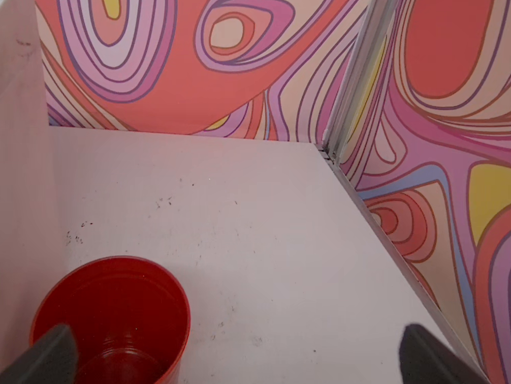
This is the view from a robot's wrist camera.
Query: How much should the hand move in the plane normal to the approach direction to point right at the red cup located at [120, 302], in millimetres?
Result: Left by 94 mm, then down by 128 mm.
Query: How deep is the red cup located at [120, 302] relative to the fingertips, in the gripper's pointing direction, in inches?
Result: About 4.8 in.
